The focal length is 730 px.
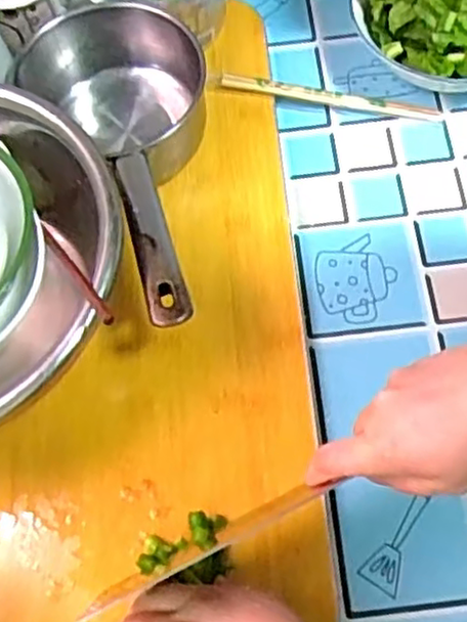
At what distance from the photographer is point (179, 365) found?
21.64 inches

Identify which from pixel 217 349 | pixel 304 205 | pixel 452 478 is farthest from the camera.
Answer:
pixel 304 205

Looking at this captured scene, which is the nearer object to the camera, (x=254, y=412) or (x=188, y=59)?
(x=254, y=412)

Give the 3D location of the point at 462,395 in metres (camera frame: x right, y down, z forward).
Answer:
(0.114, 0.042, 0.357)

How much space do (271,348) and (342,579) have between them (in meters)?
0.171

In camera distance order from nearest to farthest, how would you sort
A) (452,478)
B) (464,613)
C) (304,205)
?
(452,478), (464,613), (304,205)

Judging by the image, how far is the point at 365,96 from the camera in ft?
2.148

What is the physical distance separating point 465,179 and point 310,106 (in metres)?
0.153

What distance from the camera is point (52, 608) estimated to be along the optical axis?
0.496 m

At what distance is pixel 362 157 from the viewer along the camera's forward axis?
0.630 metres

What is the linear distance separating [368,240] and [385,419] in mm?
250

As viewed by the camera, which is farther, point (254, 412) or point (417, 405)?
point (254, 412)

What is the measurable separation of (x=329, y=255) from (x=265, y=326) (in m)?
0.087

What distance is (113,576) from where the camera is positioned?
50.0 cm

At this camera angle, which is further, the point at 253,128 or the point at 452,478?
the point at 253,128

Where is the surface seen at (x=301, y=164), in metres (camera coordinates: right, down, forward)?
(0.060, -0.129, 0.634)

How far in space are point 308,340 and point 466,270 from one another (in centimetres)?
14.1

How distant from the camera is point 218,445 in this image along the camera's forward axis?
526 mm

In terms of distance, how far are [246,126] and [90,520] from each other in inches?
14.00

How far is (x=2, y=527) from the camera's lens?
522mm

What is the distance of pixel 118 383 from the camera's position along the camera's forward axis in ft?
1.803

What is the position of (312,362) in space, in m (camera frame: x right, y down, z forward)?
(0.061, 0.040, 0.557)

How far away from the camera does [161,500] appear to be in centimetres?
51.6
